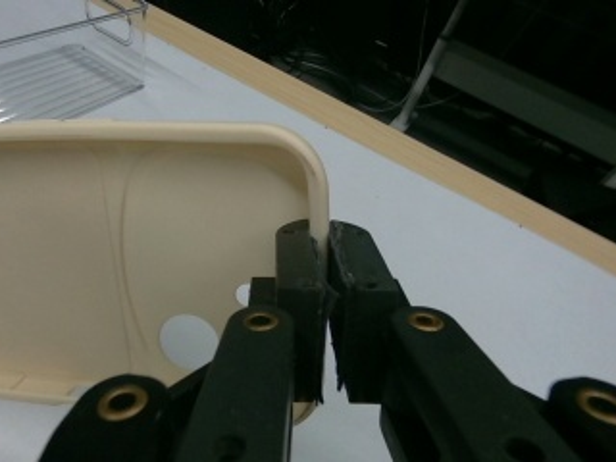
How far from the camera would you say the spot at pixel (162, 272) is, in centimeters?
Roughly 13cm.

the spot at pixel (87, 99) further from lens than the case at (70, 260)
Yep.

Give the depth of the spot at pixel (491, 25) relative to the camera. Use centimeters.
154cm from the camera.

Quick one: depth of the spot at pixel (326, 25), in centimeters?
About 188cm.

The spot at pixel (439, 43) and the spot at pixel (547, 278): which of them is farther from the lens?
The farther one is the spot at pixel (439, 43).

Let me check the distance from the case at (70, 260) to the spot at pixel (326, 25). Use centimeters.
Approximately 199cm.

